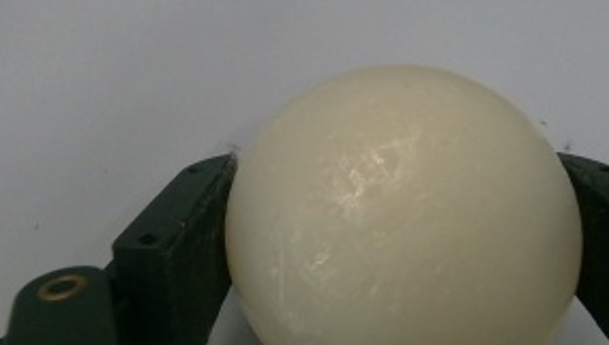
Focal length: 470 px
Out of the spot at pixel [419, 326] and the spot at pixel [164, 48], which is closer in?
the spot at pixel [419, 326]
Estimate how far from the lens the spot at pixel [262, 155] is.
3.2 in
Determine whether the ball at [402, 236] is positioned at a distance of less than 4 in from the camera. Yes or no?
yes
